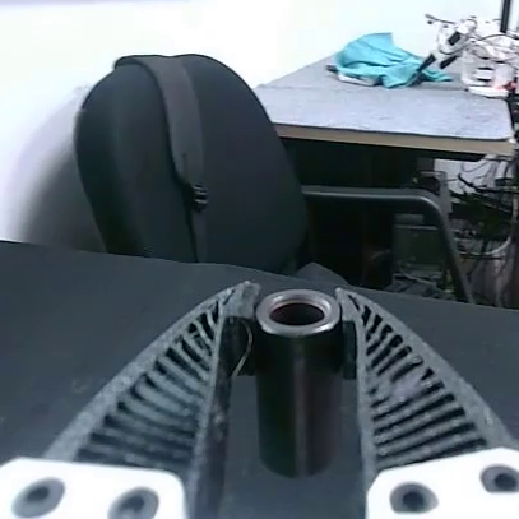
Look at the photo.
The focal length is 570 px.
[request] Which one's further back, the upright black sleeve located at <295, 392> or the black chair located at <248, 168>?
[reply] The black chair
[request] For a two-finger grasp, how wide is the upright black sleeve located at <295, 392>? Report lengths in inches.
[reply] 0.7 inches
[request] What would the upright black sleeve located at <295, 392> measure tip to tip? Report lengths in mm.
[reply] 42 millimetres
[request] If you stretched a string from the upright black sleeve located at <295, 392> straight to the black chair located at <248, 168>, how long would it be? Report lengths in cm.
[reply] 80.4 centimetres
